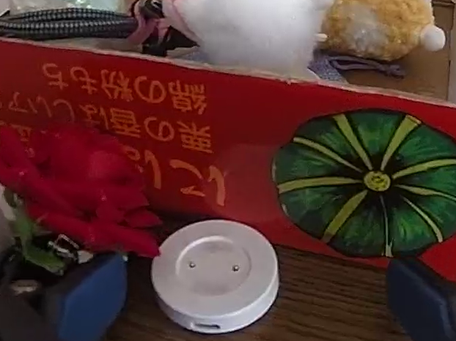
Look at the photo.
Which has less clearance from the photo's bottom edge, the red artificial rose near column 83, row 188 or the plush sheep? Return JSON.
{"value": "the red artificial rose"}
Poking the plush sheep so it drifts away from the round white puck-shaped charger: left or right side, as the camera sees it? Return JSON.
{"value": "left"}
Dragging the mouse pointer from the round white puck-shaped charger to the red artificial rose near column 83, row 188 in this image, which way would it move, left or right? Return JSON.
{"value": "left"}
Which side border of the image, left or right, has less space between it and the plush sheep? Return JSON.
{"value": "right"}
